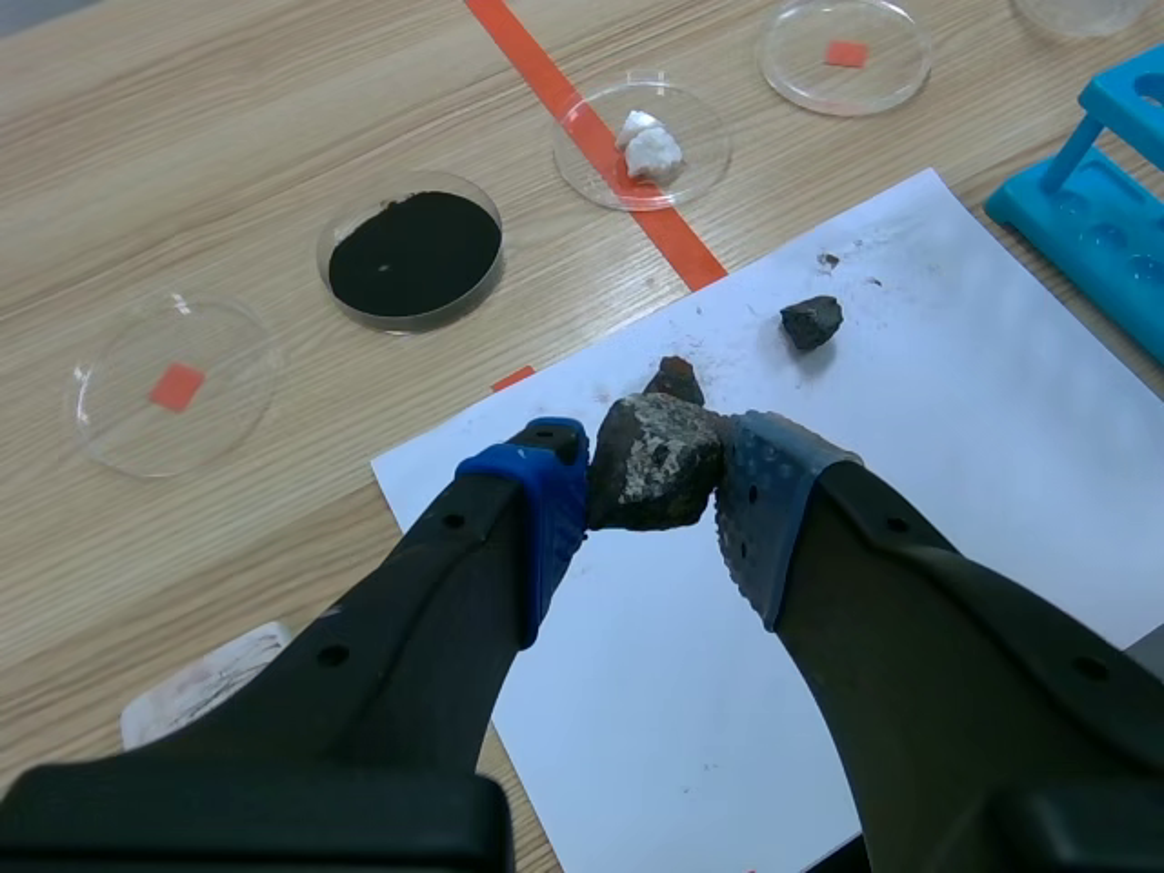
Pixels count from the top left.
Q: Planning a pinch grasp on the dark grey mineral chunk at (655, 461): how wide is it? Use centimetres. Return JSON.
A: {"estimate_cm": 2.6}
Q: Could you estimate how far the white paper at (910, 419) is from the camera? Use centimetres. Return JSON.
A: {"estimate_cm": 29.3}
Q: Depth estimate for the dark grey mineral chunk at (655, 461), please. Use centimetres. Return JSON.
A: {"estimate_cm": 13.9}
